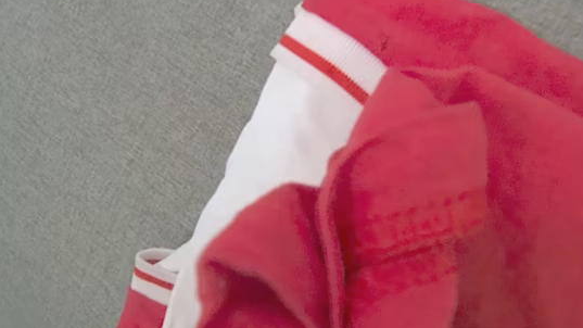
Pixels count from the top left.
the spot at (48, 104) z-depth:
0.261 metres.
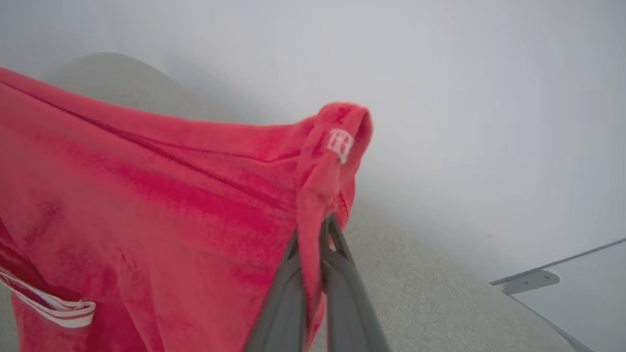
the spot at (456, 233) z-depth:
0.535 metres.
